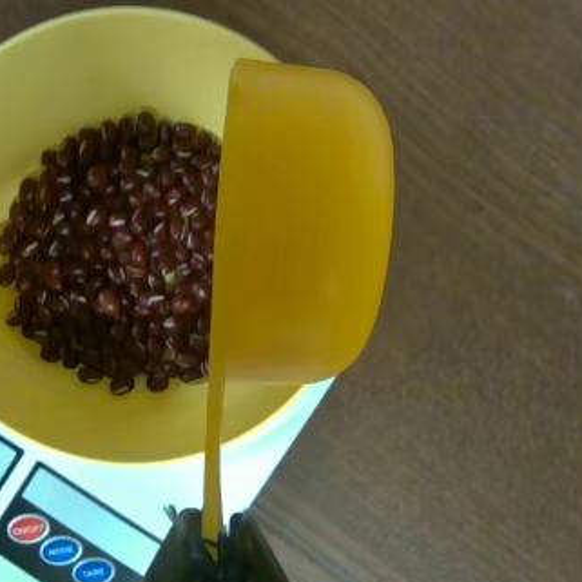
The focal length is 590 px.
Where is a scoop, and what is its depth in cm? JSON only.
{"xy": [307, 155], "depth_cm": 9.6}
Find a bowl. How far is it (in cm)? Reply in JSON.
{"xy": [102, 64], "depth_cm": 16.7}
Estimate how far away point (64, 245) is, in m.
0.189
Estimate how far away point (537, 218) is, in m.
0.247
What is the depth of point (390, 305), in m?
0.242
